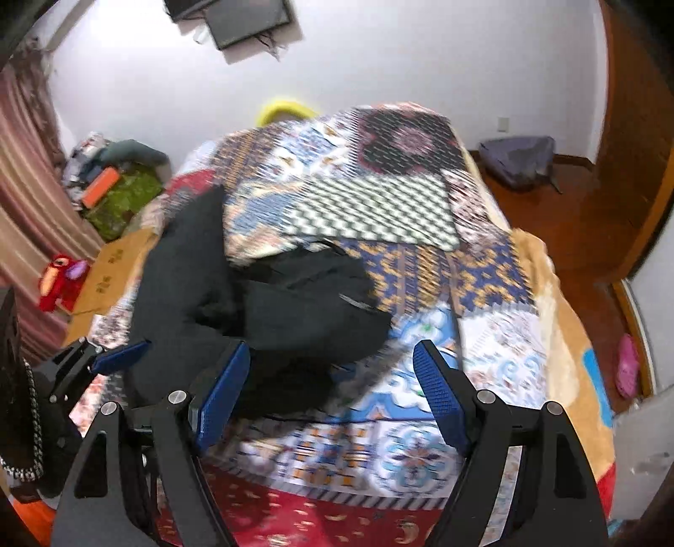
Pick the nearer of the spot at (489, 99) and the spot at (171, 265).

The spot at (171, 265).

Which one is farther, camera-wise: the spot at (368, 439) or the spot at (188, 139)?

The spot at (188, 139).

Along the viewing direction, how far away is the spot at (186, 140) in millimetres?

About 1257 millimeters.

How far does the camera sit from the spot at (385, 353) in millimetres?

About 237 millimeters.

